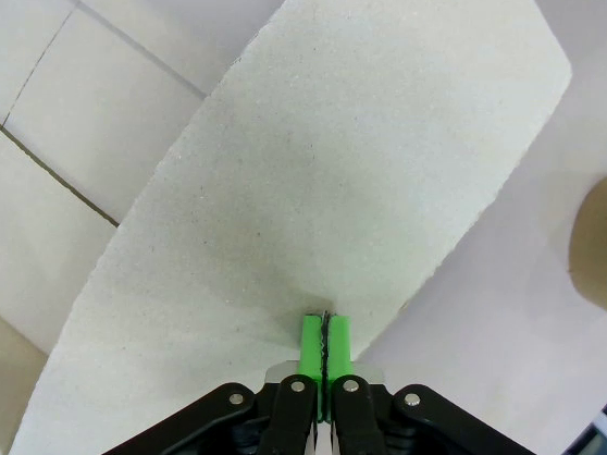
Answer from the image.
Prompt: How much greater is the camera distance to the spot at 599,36 than to the spot at 486,90? (in metres) Use a full sentence.
Response: From the viewpoint, the spot at 599,36 is farther than the spot at 486,90 by approximately 0.09 m.

Prompt: Looking at this photo, is the spot at 487,346 or the spot at 15,195 farther from where the picture was taken? Use a full sentence.
Response: For the spot at 487,346 versus the spot at 15,195, the deeper object is the spot at 487,346.

Prompt: Has the spot at 561,222 got more than 0.14 m of space between it and the camera? True or false?
Response: true

Prompt: What's the depth to the spot at 599,300? (in metres) Use a full sentence.
Response: The camera's distance to the spot at 599,300 comes out to 0.24 m.

Prompt: Camera-to-spot at 338,102 range? (in metres) Use a full sentence.
Response: The spot at 338,102 is at a depth of 0.13 m.

Prompt: From the spot at 487,346, how far is the spot at 15,195? (in metres) Use a full sentence.
Response: A straight line from the spot at 487,346 to the spot at 15,195 would be 0.35 m long.

